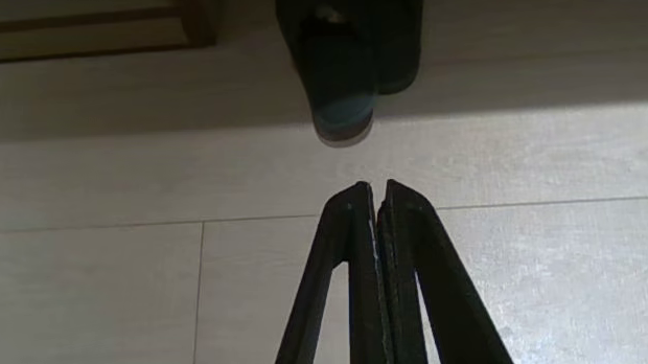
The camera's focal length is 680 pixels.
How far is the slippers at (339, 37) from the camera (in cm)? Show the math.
Physical size ≈ 18.1 cm
Edge pixels: (291, 55), (424, 7)
Size in the image = sqrt((424 - 291)^2 + (55 - 7)^2) = 141 px
Depth = focal length * physical size / size in the image = 680 * 18.1 / 141 = 87.3 cm
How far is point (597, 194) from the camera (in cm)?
75.0
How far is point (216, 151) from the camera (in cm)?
82.3
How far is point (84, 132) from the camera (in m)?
0.853
